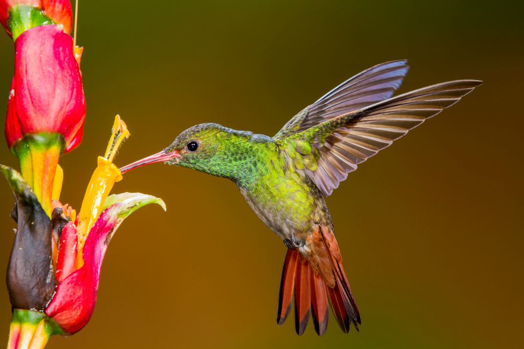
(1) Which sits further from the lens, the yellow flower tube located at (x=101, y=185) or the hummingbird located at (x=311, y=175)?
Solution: the hummingbird
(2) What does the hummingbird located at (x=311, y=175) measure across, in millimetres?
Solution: 91 millimetres
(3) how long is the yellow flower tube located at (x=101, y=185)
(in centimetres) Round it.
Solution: 4 centimetres
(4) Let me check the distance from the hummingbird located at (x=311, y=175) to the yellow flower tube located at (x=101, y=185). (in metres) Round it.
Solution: 0.09 metres
